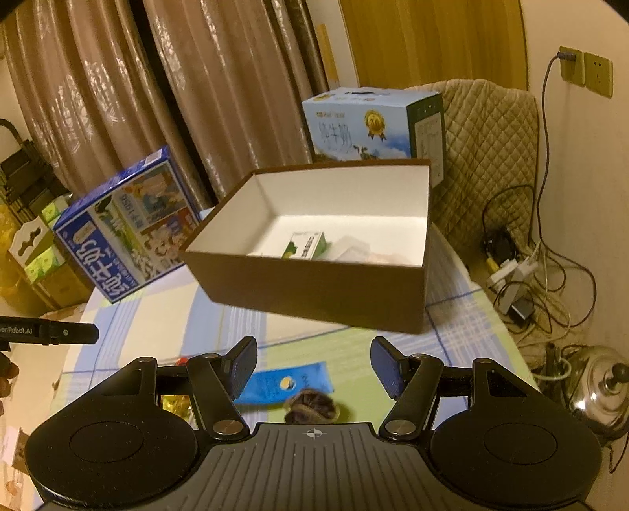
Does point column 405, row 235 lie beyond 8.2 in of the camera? yes
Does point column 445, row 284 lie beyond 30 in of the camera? no
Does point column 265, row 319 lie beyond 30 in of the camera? no
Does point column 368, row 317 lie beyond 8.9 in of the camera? yes
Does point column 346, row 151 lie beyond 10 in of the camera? yes
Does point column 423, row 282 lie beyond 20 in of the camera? no
